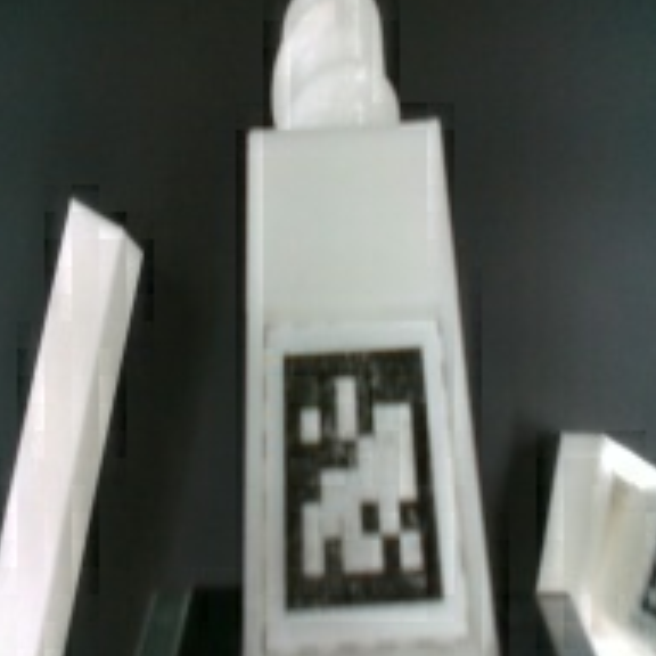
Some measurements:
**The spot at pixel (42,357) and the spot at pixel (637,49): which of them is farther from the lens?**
the spot at pixel (637,49)

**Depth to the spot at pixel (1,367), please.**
~8.9 inches

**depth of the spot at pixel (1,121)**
~9.1 inches

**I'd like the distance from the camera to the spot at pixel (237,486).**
~9.0 inches

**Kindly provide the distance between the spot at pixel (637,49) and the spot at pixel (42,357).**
~10.6 inches

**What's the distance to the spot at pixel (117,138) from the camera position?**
~9.3 inches

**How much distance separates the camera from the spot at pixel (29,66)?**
~9.2 inches

